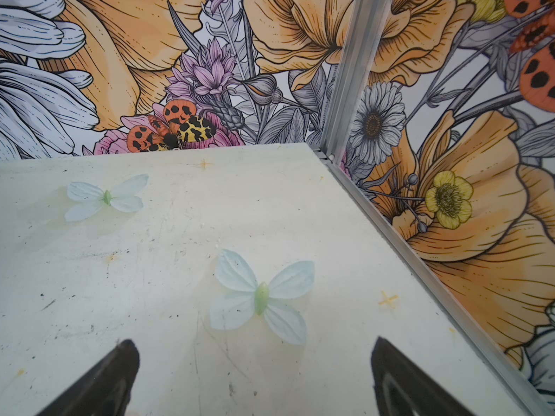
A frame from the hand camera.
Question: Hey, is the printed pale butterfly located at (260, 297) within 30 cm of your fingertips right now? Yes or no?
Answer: yes

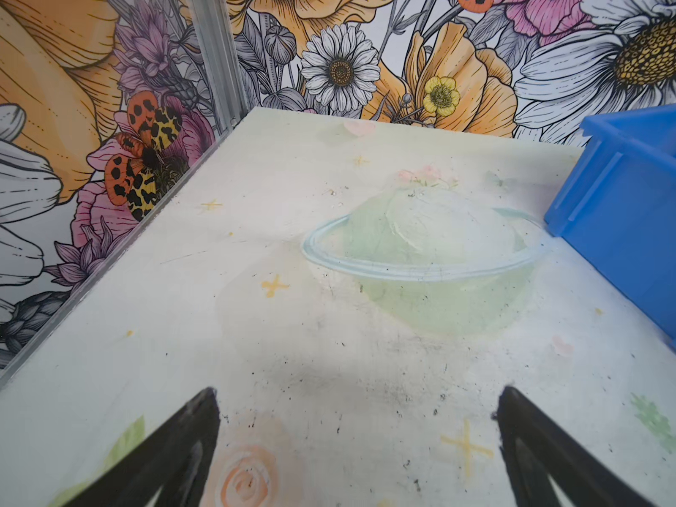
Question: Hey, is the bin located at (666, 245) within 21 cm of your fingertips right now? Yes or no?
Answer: no

